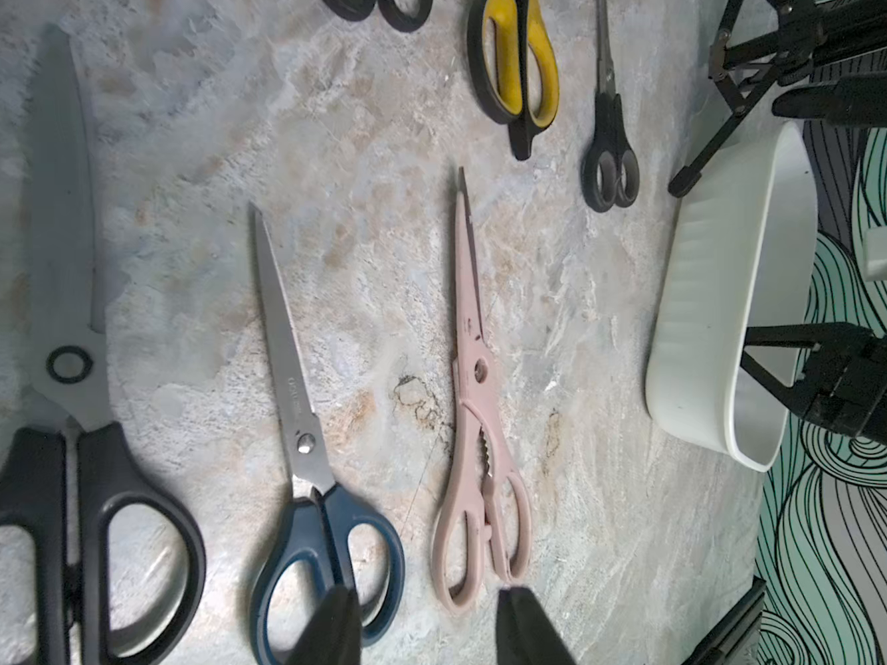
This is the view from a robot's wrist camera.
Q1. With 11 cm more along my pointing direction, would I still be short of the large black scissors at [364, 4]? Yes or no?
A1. Yes

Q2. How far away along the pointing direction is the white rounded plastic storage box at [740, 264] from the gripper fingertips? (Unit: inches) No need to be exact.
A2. 10 in

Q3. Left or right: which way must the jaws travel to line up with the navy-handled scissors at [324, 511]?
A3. Left

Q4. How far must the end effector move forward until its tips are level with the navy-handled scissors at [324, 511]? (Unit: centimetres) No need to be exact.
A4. 7 cm

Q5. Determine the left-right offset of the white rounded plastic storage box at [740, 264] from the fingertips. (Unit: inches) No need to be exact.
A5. Right: 9 in

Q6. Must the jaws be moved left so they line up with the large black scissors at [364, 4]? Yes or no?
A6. Yes

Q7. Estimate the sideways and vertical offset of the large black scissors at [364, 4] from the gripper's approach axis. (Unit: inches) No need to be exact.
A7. Left: 1 in; up: 5 in

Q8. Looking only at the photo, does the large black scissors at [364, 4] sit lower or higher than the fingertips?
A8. Higher

